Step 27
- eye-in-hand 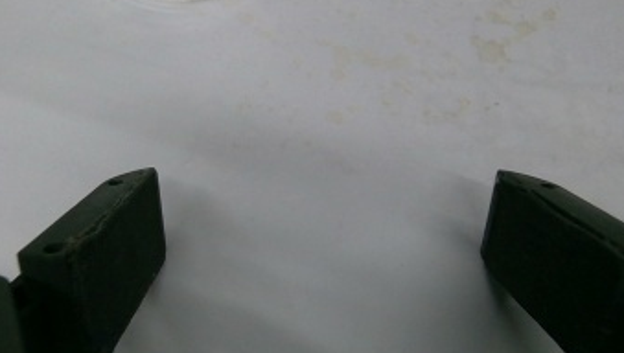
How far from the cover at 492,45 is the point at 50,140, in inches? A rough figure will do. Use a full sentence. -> The 3D distance between the point at 50,140 and the cover at 492,45 comes to 6 inches.
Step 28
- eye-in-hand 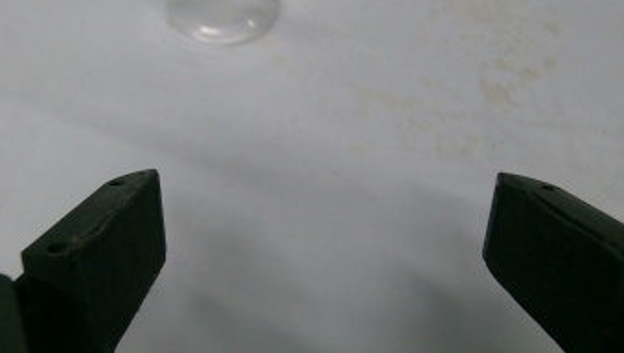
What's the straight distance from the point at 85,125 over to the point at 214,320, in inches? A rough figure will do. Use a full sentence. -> A string stretched from the point at 85,125 to the point at 214,320 would measure 3 inches.
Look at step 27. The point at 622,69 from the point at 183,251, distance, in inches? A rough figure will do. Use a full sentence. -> A straight line from the point at 622,69 to the point at 183,251 would be 6 inches long.
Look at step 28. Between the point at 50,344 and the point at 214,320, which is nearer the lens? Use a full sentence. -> The nearer to the camera, of the point at 214,320 and the point at 50,344, is the point at 50,344.
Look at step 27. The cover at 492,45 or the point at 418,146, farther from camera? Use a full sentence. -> Of the cover at 492,45 and the point at 418,146, the camera is farther from the cover at 492,45.
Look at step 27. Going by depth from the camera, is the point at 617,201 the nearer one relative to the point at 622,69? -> Yes.
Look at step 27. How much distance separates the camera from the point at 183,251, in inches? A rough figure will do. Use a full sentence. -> The camera depth at the point at 183,251 is 4 inches.
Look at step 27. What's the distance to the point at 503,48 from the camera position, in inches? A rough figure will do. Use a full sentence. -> From the lens, the point at 503,48 is about 6 inches away.
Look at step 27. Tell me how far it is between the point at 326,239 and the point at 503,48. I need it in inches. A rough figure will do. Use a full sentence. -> The real-world distance between the point at 326,239 and the point at 503,48 is approximately 4 inches.
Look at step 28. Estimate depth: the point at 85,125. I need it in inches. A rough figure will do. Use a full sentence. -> The depth of the point at 85,125 is 5 inches.
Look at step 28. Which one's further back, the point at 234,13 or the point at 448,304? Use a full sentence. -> In terms of distance to the camera, between the point at 234,13 and the point at 448,304 the larger belongs to the point at 234,13.
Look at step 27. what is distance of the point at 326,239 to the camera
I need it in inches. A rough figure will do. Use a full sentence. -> Relative to the camera, the point at 326,239 sits at a depth of 4 inches.
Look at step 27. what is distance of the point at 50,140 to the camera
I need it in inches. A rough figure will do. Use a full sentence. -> The z-distance from the camera to the point at 50,140 is 4 inches.
